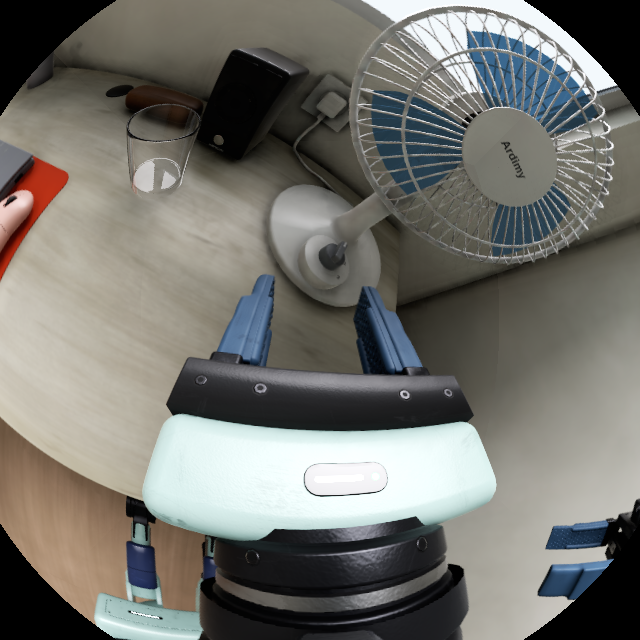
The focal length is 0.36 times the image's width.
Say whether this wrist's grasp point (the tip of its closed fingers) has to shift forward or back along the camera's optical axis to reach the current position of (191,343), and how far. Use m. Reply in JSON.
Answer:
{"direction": "forward", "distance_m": 0.046}

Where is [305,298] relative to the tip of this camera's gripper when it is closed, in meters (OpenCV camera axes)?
(-0.016, -0.013, 0.138)

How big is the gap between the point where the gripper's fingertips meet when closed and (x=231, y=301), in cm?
12.3

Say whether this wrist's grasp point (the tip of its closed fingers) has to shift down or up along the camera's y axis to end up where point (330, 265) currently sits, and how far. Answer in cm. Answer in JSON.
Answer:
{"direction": "up", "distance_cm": 5.0}

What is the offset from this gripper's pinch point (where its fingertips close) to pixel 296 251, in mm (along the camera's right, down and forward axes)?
(-27, -70, 120)

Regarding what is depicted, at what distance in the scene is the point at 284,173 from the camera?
1.050ft

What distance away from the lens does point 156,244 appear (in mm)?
192

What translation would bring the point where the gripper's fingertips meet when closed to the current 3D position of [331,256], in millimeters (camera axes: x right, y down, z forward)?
(16, -60, 108)

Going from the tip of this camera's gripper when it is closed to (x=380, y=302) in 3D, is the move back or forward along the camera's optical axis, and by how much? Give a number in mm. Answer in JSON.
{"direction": "back", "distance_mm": 21}

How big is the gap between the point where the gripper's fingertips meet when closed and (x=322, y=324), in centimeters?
14.6

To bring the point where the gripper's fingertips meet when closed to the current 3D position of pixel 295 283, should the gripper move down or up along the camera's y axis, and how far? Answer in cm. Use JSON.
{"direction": "up", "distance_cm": 3.1}

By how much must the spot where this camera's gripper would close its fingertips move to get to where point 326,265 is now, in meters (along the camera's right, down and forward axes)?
(0.010, -0.050, 0.114)

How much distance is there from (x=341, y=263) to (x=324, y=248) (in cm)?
2.7

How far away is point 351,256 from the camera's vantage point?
310mm

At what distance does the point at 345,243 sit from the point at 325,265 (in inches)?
1.43

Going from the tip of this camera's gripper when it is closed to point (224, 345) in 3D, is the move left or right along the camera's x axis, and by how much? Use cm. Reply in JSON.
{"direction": "left", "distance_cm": 3.5}

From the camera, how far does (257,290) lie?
0.401ft

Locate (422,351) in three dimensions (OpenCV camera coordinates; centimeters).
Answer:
(30.8, 9.4, 63.4)

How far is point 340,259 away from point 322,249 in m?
0.03

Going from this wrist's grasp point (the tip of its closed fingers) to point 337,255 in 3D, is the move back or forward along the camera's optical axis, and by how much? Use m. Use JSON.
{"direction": "forward", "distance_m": 0.098}
